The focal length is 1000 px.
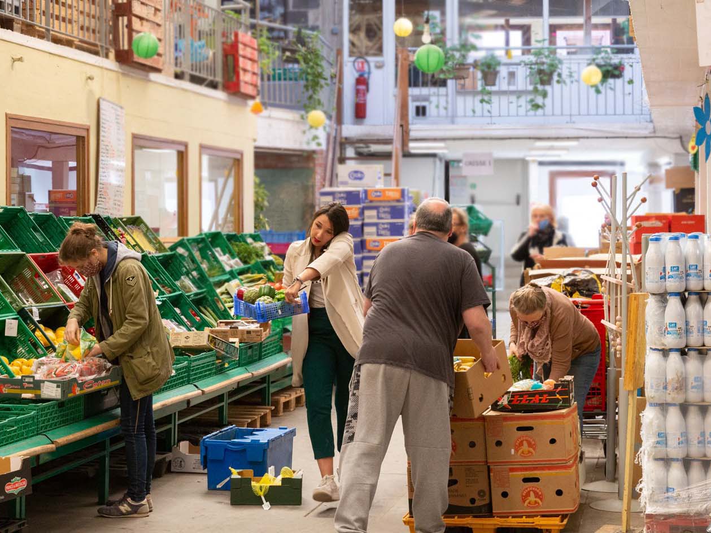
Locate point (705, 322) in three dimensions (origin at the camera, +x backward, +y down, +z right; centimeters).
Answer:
(-495, 28, 173)

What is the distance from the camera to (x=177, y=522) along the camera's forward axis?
5.96m

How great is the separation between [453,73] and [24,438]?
15882mm

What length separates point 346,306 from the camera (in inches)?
242

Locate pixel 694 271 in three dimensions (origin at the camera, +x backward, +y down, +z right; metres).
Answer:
(-4.96, 0.03, 1.68)

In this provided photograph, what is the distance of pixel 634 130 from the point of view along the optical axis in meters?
19.6

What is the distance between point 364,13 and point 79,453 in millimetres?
16481

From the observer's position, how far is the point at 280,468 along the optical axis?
22.6ft

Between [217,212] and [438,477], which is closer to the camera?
[438,477]

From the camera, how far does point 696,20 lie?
277 inches

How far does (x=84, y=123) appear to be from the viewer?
9.32 metres

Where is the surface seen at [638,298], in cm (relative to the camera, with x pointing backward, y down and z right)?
(-544, 17, 154)

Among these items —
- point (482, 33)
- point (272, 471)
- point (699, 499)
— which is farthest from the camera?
point (482, 33)

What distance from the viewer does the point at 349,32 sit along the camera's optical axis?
71.5ft

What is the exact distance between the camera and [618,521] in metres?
5.95

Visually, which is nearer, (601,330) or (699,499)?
(699,499)

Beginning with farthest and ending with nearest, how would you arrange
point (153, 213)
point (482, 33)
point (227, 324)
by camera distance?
1. point (482, 33)
2. point (153, 213)
3. point (227, 324)

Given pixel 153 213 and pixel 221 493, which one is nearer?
pixel 221 493

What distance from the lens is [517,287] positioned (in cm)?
2485

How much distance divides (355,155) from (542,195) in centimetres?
1001

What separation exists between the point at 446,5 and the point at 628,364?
17328 millimetres

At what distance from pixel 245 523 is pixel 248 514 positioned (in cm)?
20

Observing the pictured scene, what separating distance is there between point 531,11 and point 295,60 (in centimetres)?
454
